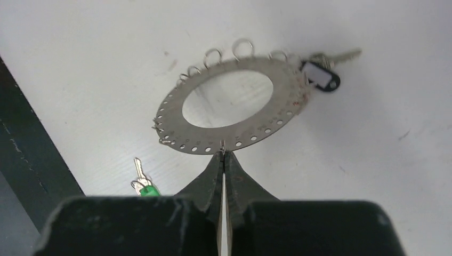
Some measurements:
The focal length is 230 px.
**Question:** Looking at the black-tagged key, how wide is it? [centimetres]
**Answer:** About 1.8 centimeters, judging by the image.

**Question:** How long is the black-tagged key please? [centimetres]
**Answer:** 4.5 centimeters.

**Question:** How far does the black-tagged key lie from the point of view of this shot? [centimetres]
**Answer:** It's roughly 24.3 centimeters from the lens.

